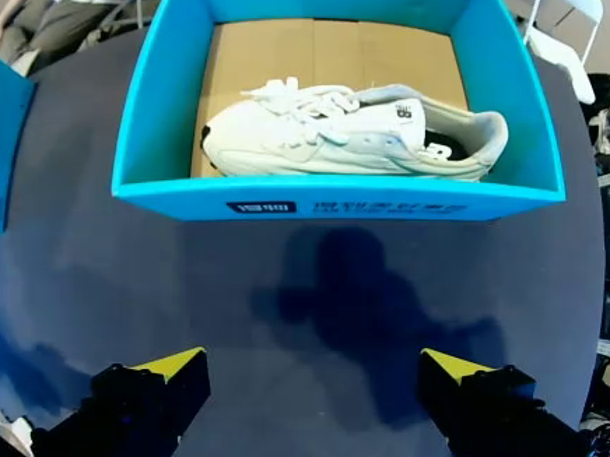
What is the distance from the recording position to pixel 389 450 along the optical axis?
28.9 cm

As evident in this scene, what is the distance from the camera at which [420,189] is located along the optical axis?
0.610 ft

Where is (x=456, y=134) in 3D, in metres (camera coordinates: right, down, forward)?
(0.158, -0.101, 0.270)

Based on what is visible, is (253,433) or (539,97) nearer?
(539,97)

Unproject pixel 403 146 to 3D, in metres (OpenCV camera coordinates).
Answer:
(0.074, -0.063, 0.209)

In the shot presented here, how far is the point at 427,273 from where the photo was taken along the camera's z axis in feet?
1.033

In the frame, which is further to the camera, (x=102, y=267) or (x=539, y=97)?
(x=102, y=267)

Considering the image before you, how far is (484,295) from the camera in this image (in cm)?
31.2

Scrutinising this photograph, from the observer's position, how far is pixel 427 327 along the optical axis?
308mm

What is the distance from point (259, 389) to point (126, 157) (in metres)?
0.276

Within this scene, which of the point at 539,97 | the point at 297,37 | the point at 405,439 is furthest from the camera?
the point at 297,37

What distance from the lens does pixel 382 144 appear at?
0.700 feet

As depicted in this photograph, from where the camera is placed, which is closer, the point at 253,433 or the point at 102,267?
the point at 253,433

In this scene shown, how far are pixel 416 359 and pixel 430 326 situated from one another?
4.4 cm

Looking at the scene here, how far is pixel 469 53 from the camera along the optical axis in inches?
12.09

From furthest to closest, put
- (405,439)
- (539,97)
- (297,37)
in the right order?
1. (297,37)
2. (405,439)
3. (539,97)

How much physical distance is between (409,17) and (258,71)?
23.2 cm

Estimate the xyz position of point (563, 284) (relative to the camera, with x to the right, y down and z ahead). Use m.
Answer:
(0.390, 0.077, 0.312)

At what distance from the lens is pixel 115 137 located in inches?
13.16

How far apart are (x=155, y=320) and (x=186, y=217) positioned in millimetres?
133

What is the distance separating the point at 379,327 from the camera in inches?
12.13

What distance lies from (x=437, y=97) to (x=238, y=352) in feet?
1.324

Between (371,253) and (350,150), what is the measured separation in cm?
13.1
